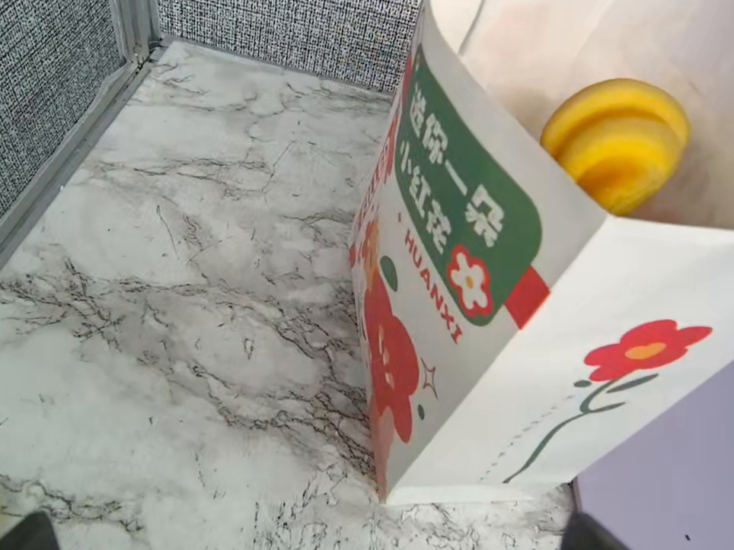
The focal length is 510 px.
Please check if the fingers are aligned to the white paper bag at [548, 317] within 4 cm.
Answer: No.
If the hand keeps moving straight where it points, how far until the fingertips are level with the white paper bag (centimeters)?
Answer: 7.3 cm.
